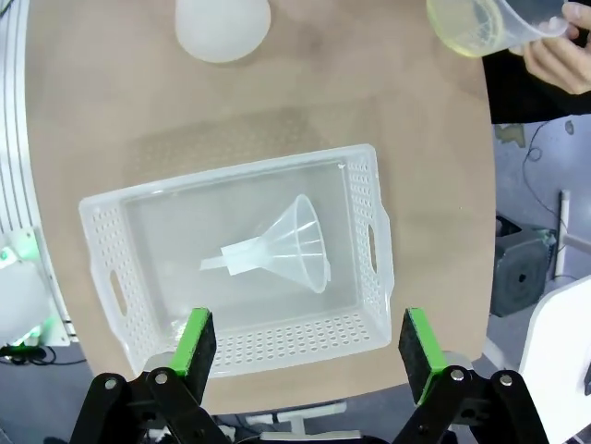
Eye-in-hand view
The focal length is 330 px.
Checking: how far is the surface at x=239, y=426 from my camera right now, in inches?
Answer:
54.7
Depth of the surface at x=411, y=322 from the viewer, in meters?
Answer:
0.123
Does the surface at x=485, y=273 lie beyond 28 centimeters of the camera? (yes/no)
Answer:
Yes.
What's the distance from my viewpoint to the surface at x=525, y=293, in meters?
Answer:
1.007
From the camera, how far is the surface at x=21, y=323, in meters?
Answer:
0.419
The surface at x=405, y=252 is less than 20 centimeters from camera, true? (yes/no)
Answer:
No.
